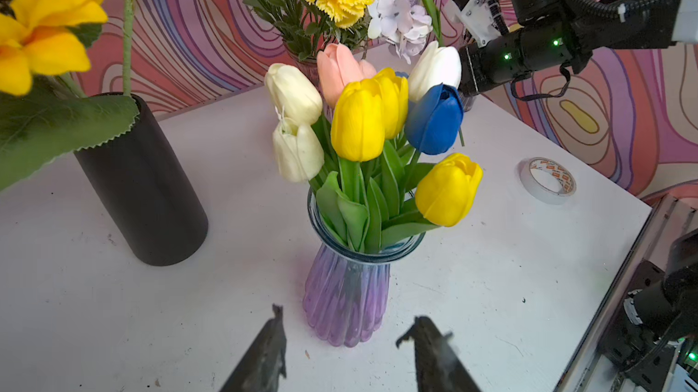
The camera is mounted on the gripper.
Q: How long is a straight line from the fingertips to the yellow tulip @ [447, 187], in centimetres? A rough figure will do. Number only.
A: 10
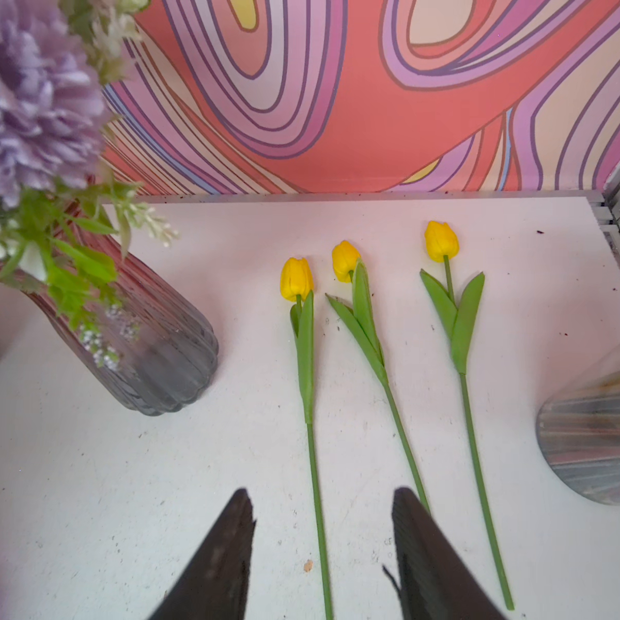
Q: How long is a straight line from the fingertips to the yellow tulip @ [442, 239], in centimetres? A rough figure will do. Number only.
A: 35
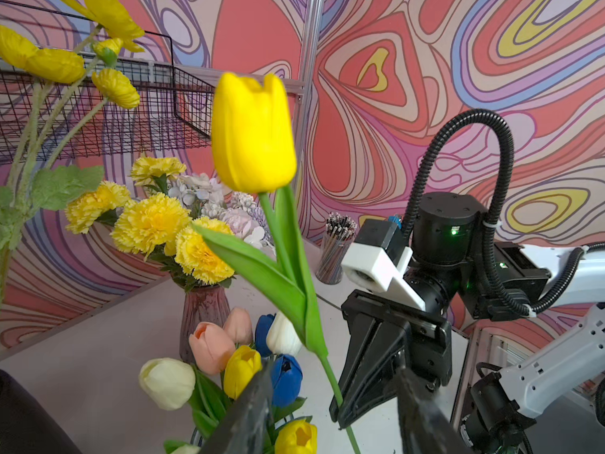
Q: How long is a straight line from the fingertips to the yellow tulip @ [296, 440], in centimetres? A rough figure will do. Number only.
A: 15
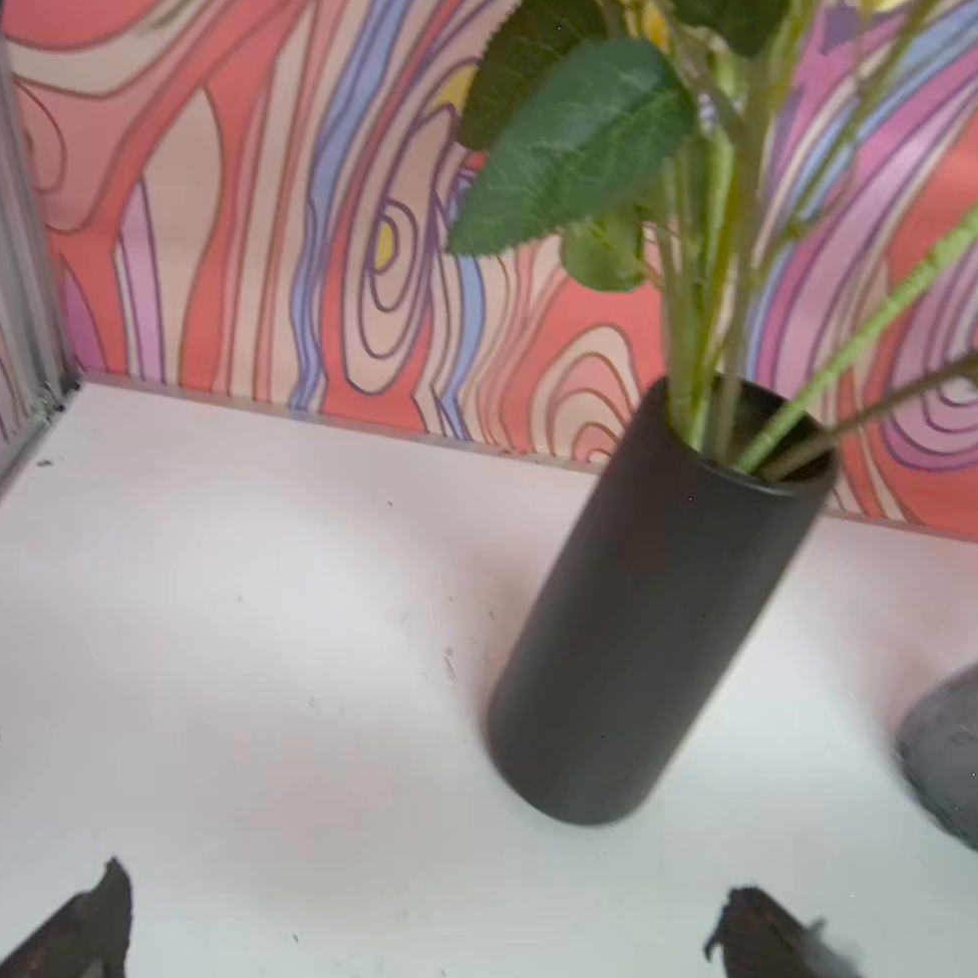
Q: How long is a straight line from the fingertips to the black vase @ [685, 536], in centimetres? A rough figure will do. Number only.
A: 18
